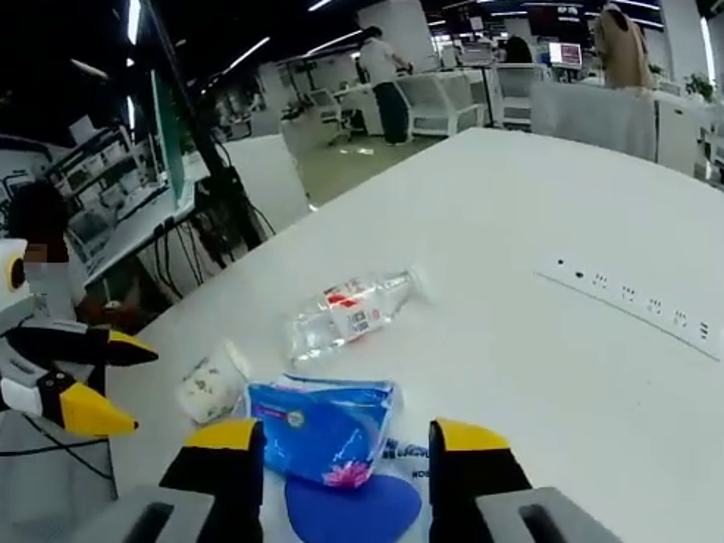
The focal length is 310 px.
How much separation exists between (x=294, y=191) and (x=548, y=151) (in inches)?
67.52

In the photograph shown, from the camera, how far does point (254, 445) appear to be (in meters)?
0.082

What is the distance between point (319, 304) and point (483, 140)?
743 millimetres

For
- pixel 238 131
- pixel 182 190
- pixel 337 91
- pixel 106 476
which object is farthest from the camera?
pixel 238 131

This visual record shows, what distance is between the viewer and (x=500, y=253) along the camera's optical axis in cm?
39.1

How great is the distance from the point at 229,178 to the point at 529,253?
22.58 inches

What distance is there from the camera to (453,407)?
245 mm

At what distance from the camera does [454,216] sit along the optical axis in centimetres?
49.0

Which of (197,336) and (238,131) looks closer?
(197,336)

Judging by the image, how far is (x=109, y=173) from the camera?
124.59 inches

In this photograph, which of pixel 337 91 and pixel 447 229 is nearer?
pixel 447 229

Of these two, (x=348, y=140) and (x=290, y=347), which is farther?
(x=348, y=140)

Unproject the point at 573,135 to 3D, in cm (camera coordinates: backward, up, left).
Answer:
(-72.9, 42.5, -66.3)

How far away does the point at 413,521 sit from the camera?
16.5 cm

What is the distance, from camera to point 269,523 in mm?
182

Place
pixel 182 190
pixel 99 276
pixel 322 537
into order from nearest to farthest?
1. pixel 322 537
2. pixel 99 276
3. pixel 182 190

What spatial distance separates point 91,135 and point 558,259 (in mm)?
5137

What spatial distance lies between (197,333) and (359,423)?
314mm

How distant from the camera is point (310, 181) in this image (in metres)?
3.238

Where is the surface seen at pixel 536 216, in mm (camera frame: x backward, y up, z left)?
(-436, 90, -281)

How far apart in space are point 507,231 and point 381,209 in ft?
0.794

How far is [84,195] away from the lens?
298.5 cm

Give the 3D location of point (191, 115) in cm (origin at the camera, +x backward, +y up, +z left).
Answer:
(-48.6, 31.4, 32.7)
